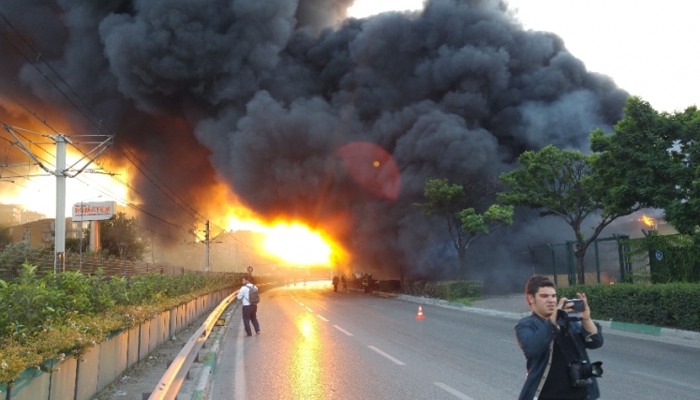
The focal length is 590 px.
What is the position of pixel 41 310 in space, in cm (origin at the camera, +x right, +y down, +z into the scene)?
(-318, 114, 606)

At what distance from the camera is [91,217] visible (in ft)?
162

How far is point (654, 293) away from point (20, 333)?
1364 centimetres

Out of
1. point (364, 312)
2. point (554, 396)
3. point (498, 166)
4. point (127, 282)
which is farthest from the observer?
point (498, 166)

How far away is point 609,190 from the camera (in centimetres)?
1620

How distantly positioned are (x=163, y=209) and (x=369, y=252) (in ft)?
59.0

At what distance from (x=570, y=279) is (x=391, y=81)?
23967mm

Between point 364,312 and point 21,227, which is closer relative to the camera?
point 364,312

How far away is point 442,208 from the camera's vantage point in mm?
32923

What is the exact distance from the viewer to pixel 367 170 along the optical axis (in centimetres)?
4079

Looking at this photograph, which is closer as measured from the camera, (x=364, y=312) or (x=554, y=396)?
(x=554, y=396)

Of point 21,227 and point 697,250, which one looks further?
point 21,227

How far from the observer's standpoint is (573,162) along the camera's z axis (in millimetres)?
21298

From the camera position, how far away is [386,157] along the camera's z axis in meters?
41.3

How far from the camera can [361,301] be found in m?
30.4

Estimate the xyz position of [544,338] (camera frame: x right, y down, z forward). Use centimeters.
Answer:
(103, 73, 309)

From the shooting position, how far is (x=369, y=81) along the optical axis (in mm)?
41191

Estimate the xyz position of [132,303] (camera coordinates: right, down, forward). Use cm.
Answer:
(-403, 193, 1090)

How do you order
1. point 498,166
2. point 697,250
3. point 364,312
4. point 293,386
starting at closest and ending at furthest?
point 293,386 < point 697,250 < point 364,312 < point 498,166

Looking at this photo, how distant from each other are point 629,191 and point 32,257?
14.1 m

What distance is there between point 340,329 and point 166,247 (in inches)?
2350

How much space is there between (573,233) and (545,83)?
9722 millimetres

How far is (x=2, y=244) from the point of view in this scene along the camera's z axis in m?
9.95
